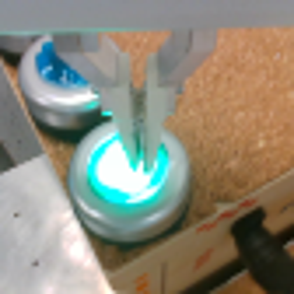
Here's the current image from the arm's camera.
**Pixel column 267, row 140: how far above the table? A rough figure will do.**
Roughly 0.00m.

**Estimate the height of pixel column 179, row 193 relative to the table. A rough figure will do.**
Roughly 0.03m.

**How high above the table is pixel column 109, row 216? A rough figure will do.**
Roughly 0.03m.

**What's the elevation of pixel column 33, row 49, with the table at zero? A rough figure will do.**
Roughly 0.04m.

